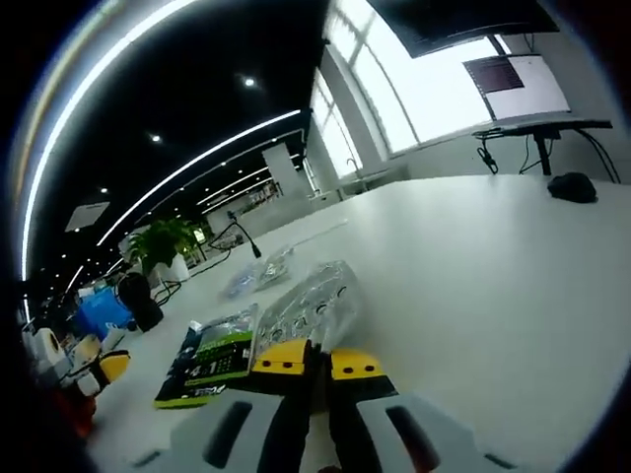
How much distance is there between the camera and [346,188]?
2.34m

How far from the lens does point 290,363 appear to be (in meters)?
0.08

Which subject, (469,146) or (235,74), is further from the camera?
(235,74)

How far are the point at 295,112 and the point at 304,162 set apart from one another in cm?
177.6

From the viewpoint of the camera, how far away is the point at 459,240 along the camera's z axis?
0.21 meters

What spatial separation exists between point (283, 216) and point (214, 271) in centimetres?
62.8

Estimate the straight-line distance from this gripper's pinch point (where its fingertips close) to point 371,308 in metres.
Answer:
0.06

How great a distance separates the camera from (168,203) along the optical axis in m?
4.38

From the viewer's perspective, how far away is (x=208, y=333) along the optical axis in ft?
0.70

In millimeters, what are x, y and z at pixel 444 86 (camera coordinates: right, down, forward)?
(744, -993, 879)

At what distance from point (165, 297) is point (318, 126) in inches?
172.53

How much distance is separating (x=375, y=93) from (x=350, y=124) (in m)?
0.77

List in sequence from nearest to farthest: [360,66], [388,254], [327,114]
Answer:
[388,254]
[360,66]
[327,114]

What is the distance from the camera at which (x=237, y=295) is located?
336 millimetres

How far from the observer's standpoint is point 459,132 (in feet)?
3.20

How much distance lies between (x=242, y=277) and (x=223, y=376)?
294mm

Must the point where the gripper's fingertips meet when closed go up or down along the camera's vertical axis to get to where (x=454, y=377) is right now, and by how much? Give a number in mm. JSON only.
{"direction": "down", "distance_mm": 18}

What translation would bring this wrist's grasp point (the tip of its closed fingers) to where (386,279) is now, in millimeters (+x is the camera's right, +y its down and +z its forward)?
(52, -17, 84)

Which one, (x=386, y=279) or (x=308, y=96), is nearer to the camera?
(x=386, y=279)

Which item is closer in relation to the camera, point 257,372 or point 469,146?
point 257,372

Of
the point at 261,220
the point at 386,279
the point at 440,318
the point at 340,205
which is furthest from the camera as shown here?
the point at 261,220

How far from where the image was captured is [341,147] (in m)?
3.39

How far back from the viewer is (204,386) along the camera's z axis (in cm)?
12.3

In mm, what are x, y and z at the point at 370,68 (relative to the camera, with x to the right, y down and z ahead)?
(415, -1662, 1435)

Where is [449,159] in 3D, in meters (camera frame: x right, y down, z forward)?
(0.862, -0.590, 1.201)

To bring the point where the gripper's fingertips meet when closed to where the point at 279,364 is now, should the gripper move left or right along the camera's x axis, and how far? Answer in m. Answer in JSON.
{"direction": "left", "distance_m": 0.032}

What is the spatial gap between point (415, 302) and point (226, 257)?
813 millimetres
